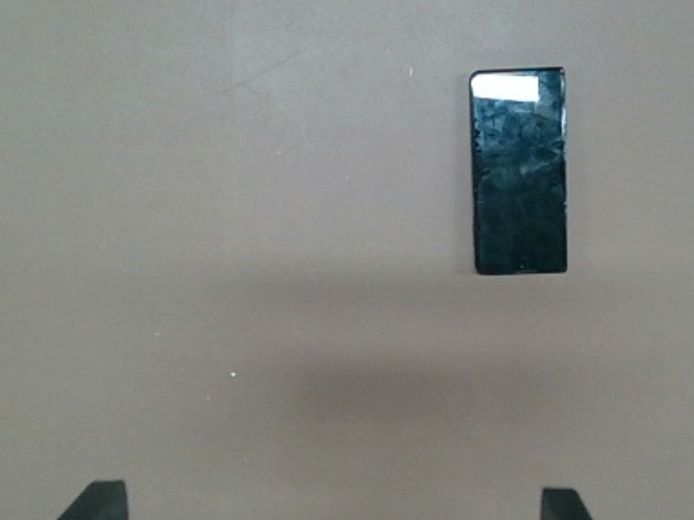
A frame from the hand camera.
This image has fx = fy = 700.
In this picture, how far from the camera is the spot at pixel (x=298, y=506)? The camera is 0.590 meters from the spot at pixel (x=298, y=506).
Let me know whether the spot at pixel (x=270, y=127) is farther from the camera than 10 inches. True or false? true
